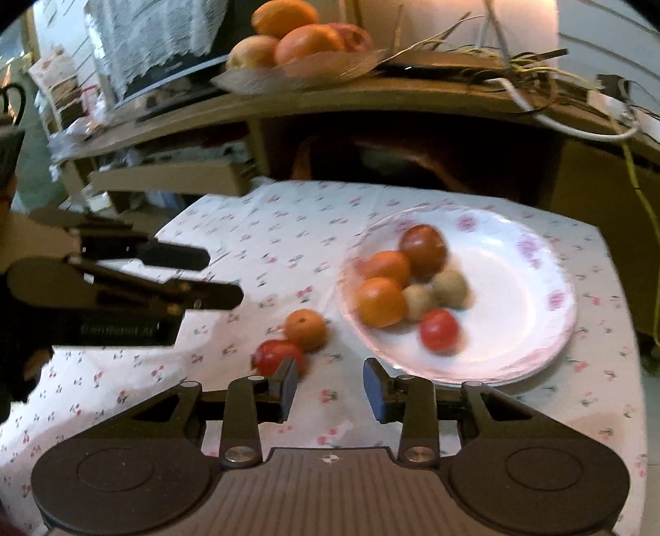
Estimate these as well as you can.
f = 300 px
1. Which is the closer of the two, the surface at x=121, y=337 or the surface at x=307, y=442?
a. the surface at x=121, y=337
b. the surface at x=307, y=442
a
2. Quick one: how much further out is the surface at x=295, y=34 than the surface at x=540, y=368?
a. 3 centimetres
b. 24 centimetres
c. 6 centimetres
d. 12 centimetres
d
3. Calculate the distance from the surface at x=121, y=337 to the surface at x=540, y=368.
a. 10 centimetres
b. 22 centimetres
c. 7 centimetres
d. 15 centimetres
b
